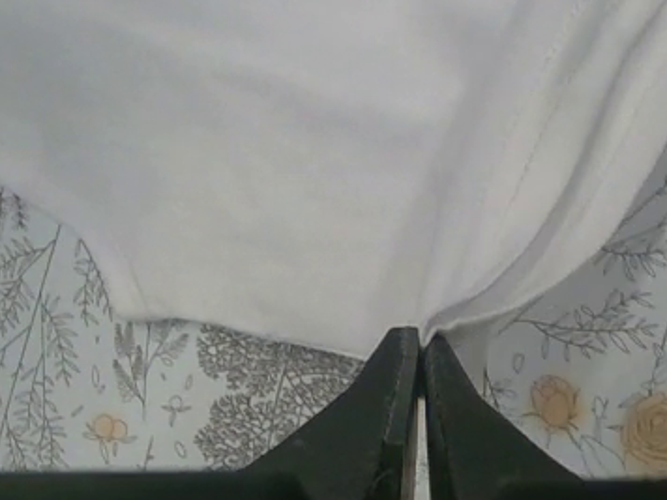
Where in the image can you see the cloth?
[328, 87]

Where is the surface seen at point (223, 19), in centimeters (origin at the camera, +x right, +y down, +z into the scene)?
(-4.5, -9.5, 31.3)

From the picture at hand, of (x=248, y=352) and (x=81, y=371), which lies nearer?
(x=248, y=352)

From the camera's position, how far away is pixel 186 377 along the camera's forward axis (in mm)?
319

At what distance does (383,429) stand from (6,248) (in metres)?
0.295

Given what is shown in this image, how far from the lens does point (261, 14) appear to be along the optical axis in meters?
0.308

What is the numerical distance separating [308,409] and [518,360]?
88 mm

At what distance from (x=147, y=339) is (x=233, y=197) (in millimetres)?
72

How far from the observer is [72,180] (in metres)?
0.336

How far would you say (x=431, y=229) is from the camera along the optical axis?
28.3 cm

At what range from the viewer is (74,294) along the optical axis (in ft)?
1.103

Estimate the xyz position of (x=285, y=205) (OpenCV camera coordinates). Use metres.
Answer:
(-0.019, -0.018, 0.305)

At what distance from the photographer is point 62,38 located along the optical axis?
0.337 m

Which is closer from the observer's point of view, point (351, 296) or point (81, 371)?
point (351, 296)

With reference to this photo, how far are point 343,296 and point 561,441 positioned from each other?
0.332 ft

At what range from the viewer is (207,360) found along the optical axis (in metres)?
0.316

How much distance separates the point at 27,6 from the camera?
1.125ft

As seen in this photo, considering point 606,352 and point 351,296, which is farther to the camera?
point 351,296
